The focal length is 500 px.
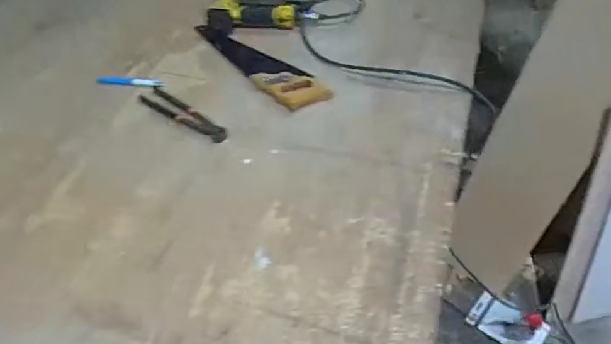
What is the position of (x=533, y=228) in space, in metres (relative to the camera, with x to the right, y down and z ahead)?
(0.737, 0.183, 1.607)

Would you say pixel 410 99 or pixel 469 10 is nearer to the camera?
pixel 410 99

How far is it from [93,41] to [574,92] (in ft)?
4.417

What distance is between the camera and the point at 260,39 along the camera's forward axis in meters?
1.138

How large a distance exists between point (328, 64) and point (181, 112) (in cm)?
31.7

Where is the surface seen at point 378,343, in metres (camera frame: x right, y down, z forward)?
(0.095, 0.225, 0.653)

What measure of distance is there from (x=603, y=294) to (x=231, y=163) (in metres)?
1.256

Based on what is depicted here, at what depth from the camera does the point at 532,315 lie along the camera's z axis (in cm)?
148.5

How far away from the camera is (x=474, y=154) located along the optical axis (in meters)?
1.525

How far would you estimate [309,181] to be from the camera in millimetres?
858

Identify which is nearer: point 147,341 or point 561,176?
point 147,341

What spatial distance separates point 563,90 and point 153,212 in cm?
127.7

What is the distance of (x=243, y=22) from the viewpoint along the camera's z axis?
1.172m

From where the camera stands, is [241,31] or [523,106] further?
[523,106]

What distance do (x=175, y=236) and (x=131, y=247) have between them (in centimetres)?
6.8

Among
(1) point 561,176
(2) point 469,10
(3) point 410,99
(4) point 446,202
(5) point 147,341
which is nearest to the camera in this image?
(5) point 147,341

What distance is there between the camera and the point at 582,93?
4.829 ft

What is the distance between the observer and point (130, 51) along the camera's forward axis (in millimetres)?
1200

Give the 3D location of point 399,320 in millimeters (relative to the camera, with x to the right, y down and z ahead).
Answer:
(127, 200, 671)

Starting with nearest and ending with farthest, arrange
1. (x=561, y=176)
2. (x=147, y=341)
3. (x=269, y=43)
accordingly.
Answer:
(x=147, y=341) → (x=269, y=43) → (x=561, y=176)

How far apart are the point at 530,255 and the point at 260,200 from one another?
114.7 cm

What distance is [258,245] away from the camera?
30.71 inches

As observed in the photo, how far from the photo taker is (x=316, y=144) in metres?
0.920
